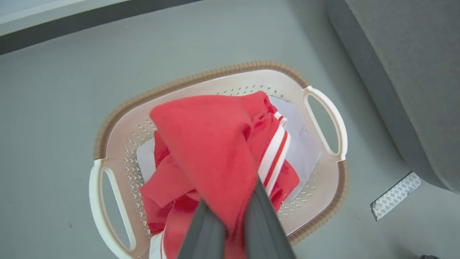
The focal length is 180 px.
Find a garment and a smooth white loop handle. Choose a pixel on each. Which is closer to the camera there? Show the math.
Garment: at (304, 152), depth ~ 29.1 cm
Smooth white loop handle: at (312, 92), depth ~ 24.6 cm
Compare the depths: 24.6 < 29.1
Answer: smooth white loop handle
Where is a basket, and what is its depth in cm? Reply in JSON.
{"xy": [235, 80], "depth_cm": 25.5}
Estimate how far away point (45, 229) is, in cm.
28.4
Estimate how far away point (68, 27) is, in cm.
33.9
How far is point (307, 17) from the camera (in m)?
0.473
